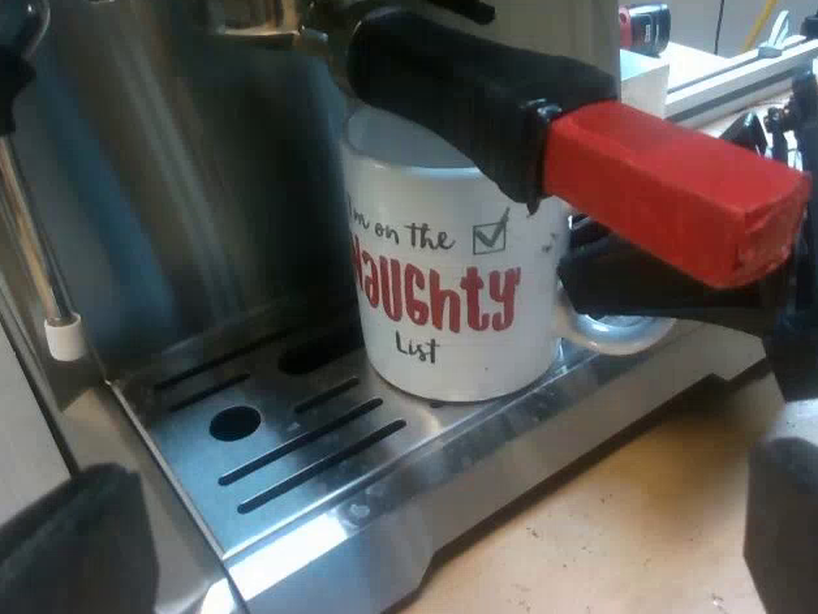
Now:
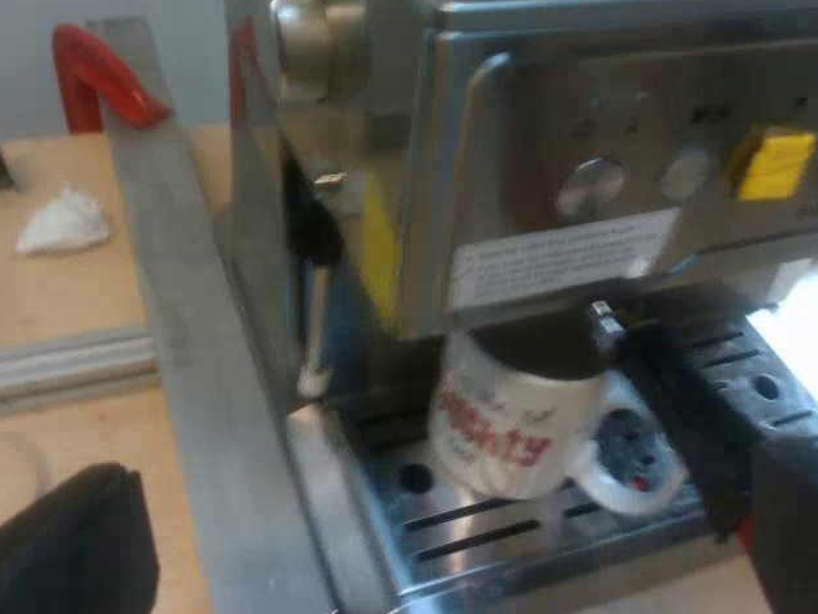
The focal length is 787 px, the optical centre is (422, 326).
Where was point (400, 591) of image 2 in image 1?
[222, 556]
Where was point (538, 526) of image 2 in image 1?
[402, 428]
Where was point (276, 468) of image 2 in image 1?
[44, 472]
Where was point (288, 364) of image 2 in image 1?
[25, 333]
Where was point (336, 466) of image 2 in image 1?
[124, 444]
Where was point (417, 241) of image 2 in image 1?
out of view
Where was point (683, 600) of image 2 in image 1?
[630, 485]
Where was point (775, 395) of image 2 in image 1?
hidden
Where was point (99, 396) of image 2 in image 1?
out of view
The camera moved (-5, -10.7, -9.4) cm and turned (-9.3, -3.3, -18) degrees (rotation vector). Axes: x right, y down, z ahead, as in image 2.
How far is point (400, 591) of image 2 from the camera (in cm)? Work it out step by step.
In image 1: (222, 556)
Lens distortion: small
With the camera's turn undone = (222, 556) rotated by (9.3, 3.3, 18) degrees = (235, 360)
Parallax in y = 360 - 591 = -231 px
Pixels from centre = 360 - 326 = 34 px
Depth = (focal length * move down - pixels from centre * move ahead) / parallax = (787 * (-10.7) - 34 * (-9.4)) / (-231) = (-8420.9 - (-319.6)) / (-231) = -8101.3 / (-231) = 35.1 cm
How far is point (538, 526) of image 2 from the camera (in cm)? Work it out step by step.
In image 1: (402, 428)
Lens distortion: small
With the camera's turn undone = (402, 428) rotated by (9.3, 3.3, 18) degrees = (436, 298)
Parallax in y = 298 - 526 = -228 px
Pixels from centre = 298 - 326 = -28 px
Depth = (focal length * move down - pixels from centre * move ahead) / parallax = (787 * (-10.7) - (-28) * (-9.4)) / (-228) = (-8420.9 - 263.2) / (-228) = -8684.1 / (-228) = 38.1 cm
